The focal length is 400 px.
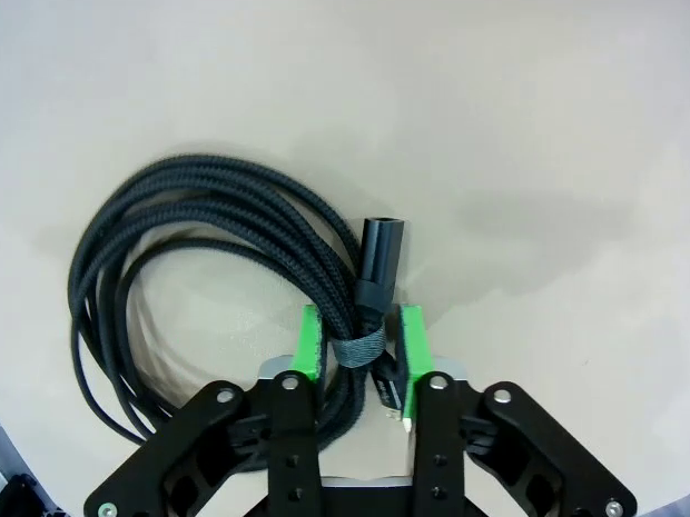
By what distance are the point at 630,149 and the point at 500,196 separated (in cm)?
6.0

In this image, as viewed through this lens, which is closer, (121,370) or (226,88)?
(226,88)

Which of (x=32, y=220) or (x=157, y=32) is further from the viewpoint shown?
(x=32, y=220)

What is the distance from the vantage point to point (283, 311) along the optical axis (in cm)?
15.5

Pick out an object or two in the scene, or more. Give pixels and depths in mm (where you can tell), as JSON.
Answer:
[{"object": "braided black cable coil", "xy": [208, 280]}, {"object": "plug", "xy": [381, 254], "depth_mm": 126}]

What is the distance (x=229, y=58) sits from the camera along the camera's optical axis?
12.2cm

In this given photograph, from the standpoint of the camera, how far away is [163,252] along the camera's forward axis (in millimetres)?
145

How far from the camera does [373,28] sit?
117mm

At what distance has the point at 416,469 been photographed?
76 mm

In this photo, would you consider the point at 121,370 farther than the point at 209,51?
Yes

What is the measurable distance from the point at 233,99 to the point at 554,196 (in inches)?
4.73

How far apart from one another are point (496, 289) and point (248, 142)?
10.7 cm

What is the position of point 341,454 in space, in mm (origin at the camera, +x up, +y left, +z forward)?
(-97, 2, 182)

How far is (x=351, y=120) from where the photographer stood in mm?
128

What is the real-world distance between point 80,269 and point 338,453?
14.6 centimetres

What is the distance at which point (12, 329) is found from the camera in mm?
171

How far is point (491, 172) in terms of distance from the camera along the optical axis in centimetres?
13.2

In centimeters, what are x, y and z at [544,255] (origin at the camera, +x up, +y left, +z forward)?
(0.2, -7.7, 14.1)
